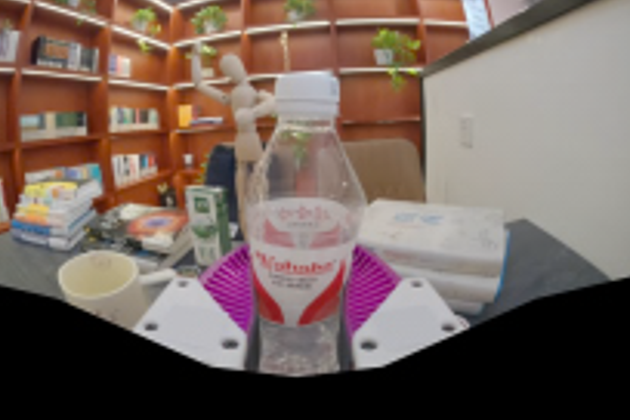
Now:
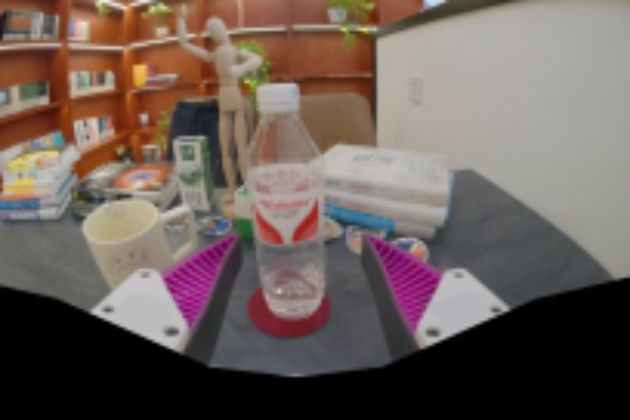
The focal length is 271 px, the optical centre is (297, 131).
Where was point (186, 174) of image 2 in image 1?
[200, 227]
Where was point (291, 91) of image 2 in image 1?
moved
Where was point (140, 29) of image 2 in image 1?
[184, 69]
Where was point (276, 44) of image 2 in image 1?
hidden
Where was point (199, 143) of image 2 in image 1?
[213, 195]
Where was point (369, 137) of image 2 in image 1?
[417, 189]
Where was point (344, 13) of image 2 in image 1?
[390, 54]
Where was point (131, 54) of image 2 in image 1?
[175, 94]
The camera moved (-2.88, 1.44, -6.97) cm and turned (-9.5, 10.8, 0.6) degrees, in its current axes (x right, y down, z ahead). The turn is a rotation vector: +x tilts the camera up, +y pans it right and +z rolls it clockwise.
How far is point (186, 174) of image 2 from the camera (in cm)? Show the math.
Same point in image 1: (200, 227)
Lens distortion: too large to triangulate
Depth by eye ≈ 43.3 cm
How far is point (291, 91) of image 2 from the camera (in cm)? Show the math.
Same point in image 1: it moved, so can't triangulate
Depth by eye ≈ 19.1 cm
